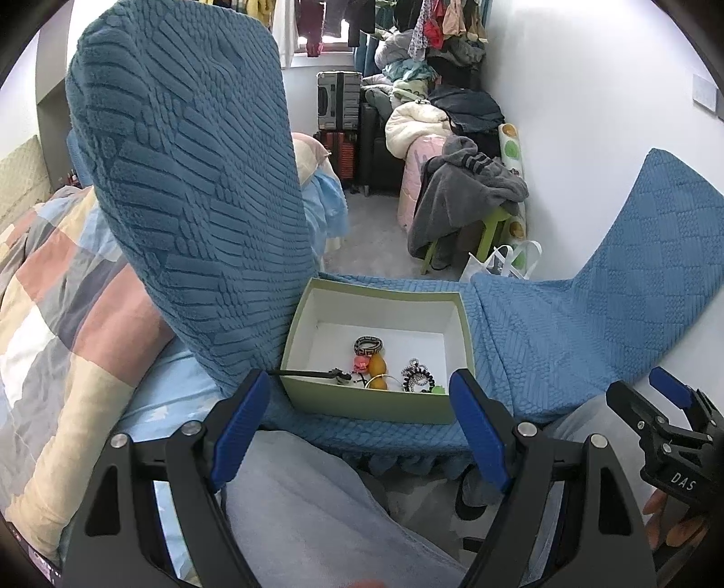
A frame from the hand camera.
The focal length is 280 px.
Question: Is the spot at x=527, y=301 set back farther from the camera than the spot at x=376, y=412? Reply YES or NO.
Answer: YES.

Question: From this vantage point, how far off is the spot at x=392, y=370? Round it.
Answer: I'd say 44 cm.

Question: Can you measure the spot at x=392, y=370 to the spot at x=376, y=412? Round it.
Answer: About 10 cm apart.

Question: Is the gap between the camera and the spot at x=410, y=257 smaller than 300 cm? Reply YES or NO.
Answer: YES.

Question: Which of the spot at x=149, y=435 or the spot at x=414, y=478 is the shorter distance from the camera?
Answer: The spot at x=149, y=435 is nearer.

